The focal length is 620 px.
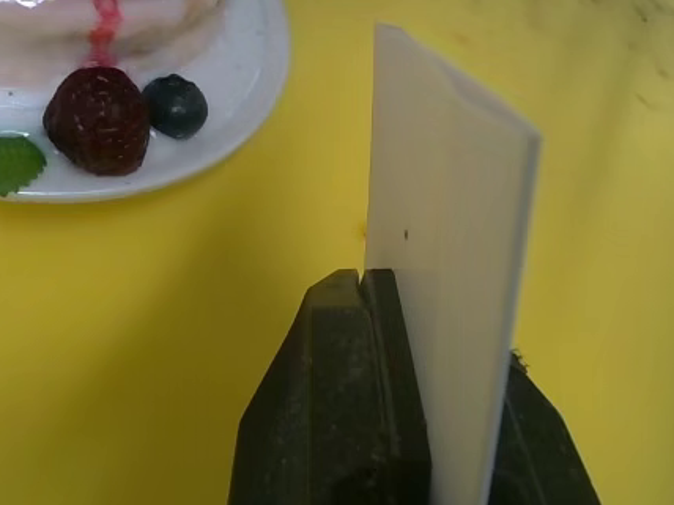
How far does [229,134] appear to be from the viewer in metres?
0.137

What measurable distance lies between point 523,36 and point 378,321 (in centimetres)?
19.2

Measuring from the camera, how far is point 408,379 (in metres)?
0.068

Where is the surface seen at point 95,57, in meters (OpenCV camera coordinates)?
(-0.046, -0.037, 0.117)

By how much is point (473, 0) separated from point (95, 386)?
0.193 m

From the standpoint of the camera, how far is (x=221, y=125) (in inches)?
5.40

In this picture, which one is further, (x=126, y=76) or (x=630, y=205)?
(x=630, y=205)

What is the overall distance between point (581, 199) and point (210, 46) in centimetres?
12.3

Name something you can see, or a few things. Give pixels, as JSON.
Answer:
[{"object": "mat", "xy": [443, 335]}]

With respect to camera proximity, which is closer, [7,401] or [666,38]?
[7,401]

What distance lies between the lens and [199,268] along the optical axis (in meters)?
0.128

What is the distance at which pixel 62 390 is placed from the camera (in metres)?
0.106

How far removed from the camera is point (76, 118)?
110mm

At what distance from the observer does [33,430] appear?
0.102 meters

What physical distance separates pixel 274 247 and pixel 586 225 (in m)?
0.104

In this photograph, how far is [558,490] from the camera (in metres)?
0.060

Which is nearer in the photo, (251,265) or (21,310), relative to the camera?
(21,310)

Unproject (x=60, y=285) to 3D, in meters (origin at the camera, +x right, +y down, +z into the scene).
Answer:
(-0.052, 0.006, 0.115)
